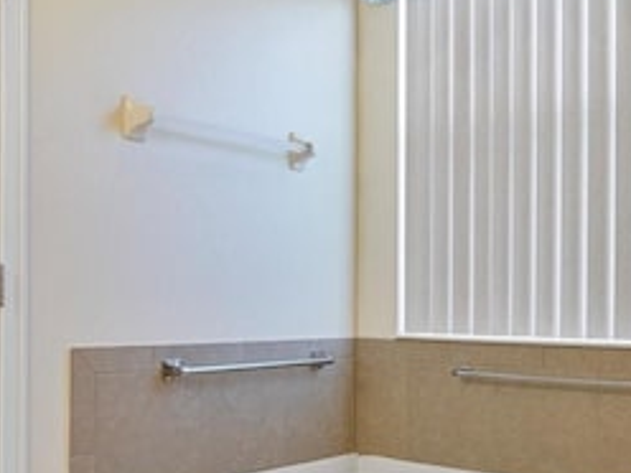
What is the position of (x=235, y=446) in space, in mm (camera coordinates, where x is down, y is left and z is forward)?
(624, 237, 2595)

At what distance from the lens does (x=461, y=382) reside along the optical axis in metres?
2.77

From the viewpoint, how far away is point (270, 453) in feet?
8.85

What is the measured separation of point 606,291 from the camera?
2.49m

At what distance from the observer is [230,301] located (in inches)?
103

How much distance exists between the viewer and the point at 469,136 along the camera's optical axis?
9.29 ft

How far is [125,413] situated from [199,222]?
0.57 meters

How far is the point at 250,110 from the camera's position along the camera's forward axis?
2709 millimetres

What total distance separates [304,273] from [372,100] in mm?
668

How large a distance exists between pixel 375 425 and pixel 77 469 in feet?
3.57

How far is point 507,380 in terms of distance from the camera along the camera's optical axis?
2643 mm

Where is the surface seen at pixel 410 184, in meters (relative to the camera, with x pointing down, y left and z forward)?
(-0.17, -0.32, 2.98)

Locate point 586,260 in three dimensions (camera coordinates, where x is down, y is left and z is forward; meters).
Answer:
(0.07, -0.79, 2.55)

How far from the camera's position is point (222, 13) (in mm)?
2653

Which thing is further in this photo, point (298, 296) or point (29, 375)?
point (298, 296)

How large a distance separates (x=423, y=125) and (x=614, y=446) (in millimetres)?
1197

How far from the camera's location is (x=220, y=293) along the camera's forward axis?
259cm

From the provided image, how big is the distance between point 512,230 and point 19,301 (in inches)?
56.9

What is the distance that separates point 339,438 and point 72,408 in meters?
1.02

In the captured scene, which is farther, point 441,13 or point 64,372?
point 441,13
